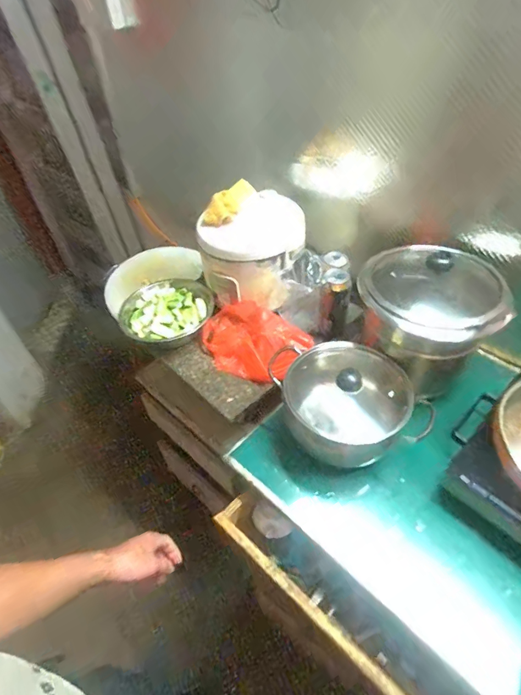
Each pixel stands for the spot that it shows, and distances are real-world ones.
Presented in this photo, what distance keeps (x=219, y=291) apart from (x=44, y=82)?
803 millimetres

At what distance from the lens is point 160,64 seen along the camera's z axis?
1088 mm

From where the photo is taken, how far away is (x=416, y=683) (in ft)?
2.03

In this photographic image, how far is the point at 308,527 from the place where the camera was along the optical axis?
2.367 ft

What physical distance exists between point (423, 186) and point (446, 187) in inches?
2.32

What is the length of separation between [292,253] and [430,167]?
1.486ft

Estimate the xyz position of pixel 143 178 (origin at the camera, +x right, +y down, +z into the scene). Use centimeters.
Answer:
(-43.9, -63.0, 150.8)

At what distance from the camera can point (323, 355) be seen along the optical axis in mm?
789

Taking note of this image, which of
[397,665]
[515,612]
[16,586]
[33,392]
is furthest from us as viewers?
[33,392]

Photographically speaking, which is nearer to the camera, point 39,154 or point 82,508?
point 39,154

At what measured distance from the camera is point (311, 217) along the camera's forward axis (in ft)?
3.70

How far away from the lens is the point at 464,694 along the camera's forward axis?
57.3cm

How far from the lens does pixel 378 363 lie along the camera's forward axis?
767mm

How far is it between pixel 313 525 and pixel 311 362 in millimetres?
300

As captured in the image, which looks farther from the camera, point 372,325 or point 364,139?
point 364,139

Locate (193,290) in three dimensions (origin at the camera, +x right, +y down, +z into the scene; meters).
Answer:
(-0.176, -0.150, 1.056)

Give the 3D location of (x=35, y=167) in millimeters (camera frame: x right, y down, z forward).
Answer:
(-807, -646, 1445)

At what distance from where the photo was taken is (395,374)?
746mm

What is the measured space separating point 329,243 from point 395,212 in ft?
0.65

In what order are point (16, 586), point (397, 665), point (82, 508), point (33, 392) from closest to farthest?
point (16, 586), point (397, 665), point (82, 508), point (33, 392)

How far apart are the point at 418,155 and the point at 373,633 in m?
1.05

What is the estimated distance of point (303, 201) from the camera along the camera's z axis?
1.10 meters

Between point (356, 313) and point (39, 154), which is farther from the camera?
point (39, 154)
